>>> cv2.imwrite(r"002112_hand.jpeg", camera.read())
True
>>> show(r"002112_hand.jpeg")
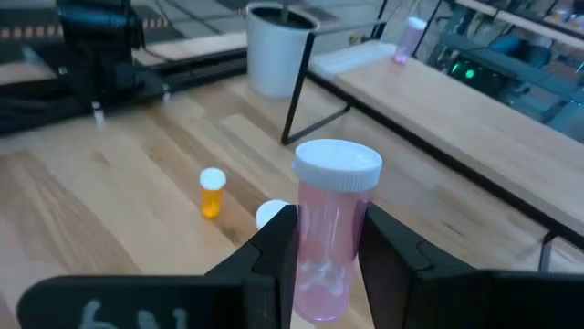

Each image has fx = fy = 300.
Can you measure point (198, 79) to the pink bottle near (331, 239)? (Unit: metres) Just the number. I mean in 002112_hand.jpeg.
0.528
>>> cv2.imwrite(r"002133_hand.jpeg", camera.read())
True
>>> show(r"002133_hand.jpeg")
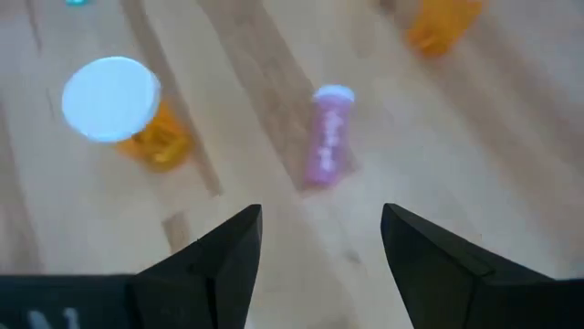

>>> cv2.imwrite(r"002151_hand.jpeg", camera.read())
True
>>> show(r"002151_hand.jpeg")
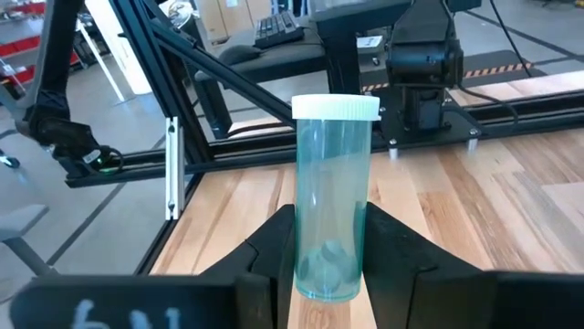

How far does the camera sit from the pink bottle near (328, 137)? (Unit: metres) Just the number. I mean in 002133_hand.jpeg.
0.210
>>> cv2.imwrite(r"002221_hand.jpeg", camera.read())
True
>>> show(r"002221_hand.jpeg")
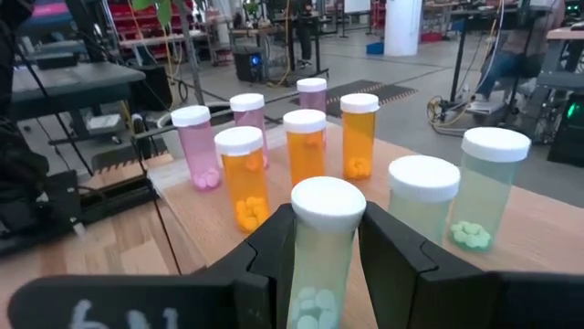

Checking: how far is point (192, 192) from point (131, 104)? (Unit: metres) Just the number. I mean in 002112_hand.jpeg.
0.196
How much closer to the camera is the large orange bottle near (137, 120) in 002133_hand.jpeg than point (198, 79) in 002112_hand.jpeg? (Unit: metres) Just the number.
0.413
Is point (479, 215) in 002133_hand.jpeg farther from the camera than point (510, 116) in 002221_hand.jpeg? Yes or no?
No
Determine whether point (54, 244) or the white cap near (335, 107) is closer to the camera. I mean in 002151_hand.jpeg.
white cap near (335, 107)
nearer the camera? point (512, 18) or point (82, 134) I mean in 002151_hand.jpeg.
point (82, 134)
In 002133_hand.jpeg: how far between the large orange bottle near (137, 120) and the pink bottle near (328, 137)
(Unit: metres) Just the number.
0.121
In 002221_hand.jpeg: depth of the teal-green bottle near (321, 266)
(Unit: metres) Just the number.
0.101
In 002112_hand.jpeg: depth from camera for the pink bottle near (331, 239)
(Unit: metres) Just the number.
0.093
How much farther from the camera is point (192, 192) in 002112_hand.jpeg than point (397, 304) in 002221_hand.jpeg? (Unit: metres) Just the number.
0.299
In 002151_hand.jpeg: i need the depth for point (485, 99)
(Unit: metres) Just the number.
0.488
